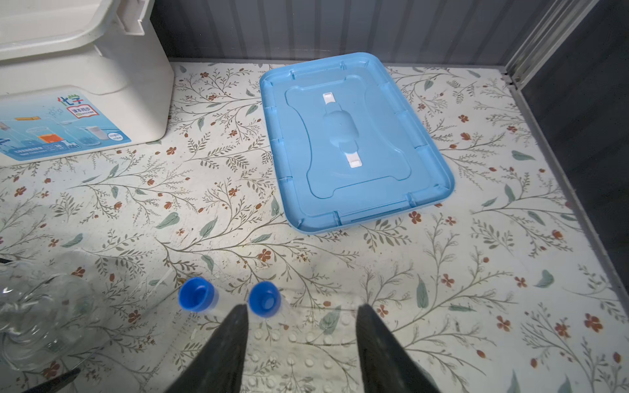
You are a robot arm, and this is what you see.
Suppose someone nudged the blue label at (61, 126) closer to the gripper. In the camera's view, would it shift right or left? Right
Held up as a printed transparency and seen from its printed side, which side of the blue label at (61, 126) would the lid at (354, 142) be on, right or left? Right
